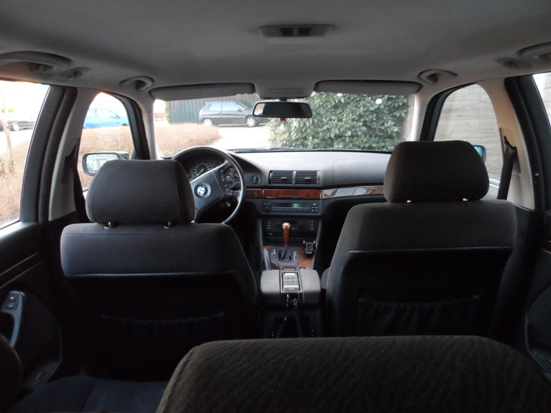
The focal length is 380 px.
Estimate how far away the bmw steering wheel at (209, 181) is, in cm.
181.0
